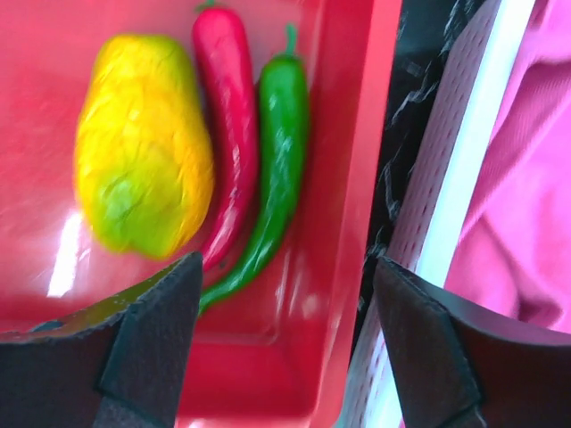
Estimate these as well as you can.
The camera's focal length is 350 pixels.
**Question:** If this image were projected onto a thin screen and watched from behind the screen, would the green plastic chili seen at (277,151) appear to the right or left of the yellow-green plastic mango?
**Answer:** left

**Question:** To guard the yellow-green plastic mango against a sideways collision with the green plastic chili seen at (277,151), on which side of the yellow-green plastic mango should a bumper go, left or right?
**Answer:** right

